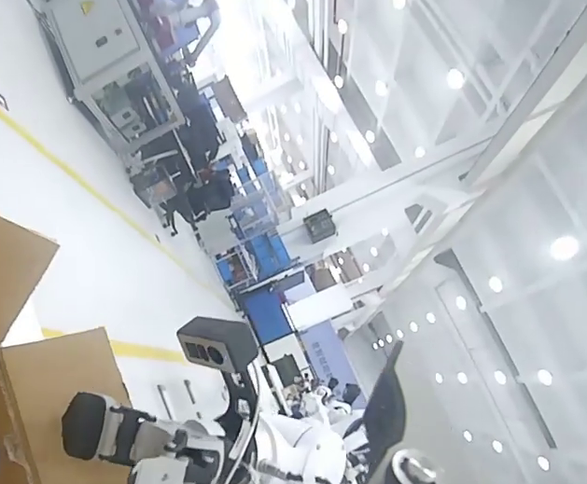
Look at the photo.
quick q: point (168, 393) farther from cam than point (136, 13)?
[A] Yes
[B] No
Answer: [B]
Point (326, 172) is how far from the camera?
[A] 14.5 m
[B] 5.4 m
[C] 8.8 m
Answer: [C]
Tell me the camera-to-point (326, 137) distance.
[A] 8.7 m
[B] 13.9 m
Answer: [A]
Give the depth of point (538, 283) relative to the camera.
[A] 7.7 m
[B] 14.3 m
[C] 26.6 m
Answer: [A]
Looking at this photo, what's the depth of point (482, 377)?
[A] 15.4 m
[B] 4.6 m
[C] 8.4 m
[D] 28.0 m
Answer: [C]
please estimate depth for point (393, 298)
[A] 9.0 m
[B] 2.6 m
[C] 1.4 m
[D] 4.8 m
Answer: [A]
